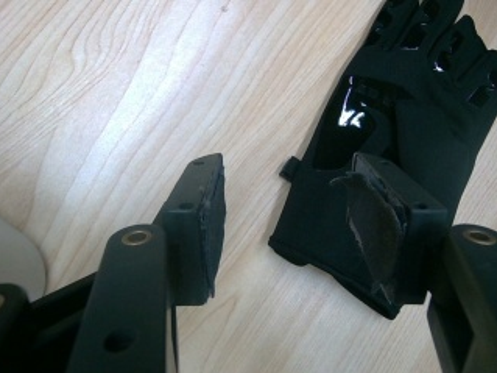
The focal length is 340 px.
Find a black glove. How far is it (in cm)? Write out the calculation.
Location: (419, 94)
Edges: (327, 103), (464, 182)
Apparent size = sqrt((464 - 327)^2 + (182 - 103)^2) = 158 px
True size: about 9.3 cm
Depth = focal length * true size / apparent size = 340 * 9.3 / 158 = 20.0 cm
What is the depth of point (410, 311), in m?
0.19
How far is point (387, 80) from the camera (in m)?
0.20
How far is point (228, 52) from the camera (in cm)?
20.6
